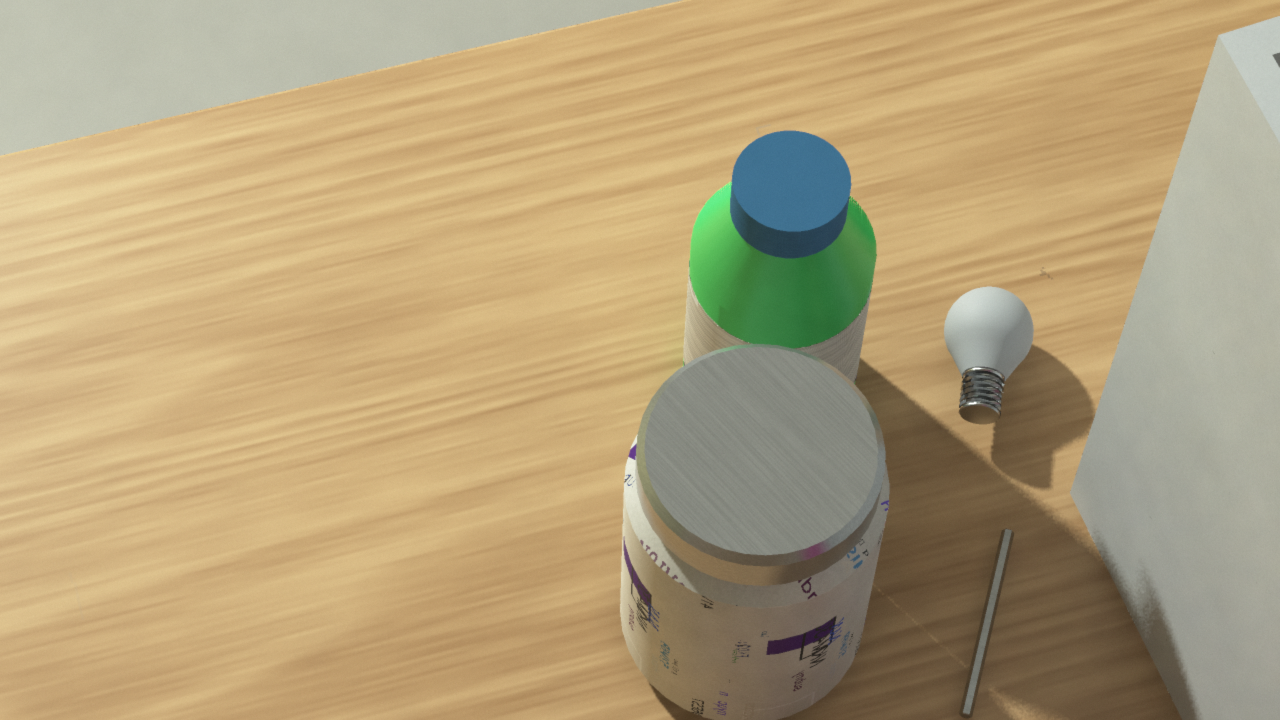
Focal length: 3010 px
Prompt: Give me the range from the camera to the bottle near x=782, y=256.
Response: ~0.759 metres

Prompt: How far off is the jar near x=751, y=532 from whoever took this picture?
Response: ~0.715 metres

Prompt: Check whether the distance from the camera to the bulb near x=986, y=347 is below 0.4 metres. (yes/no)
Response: no

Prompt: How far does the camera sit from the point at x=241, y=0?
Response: ~1.998 metres

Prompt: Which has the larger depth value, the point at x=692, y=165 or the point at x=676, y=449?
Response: the point at x=692, y=165

